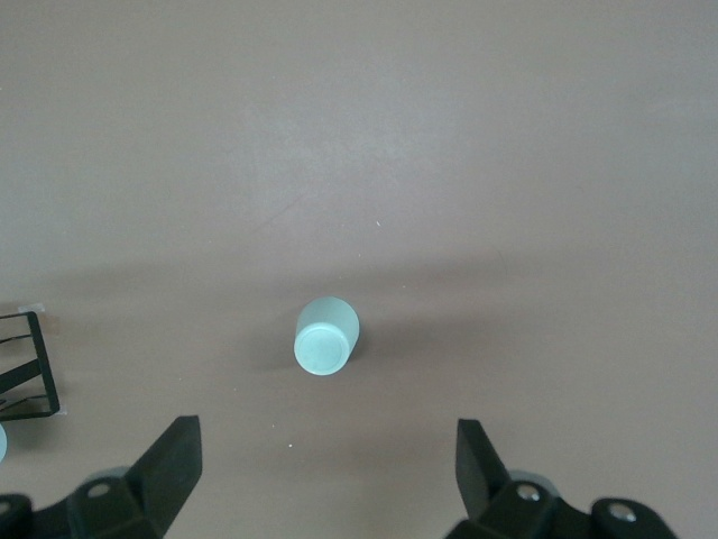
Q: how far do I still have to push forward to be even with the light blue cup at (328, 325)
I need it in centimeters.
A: 27.3 cm
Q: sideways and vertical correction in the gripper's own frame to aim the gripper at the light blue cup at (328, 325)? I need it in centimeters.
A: Left: 2.0 cm, down: 2.6 cm
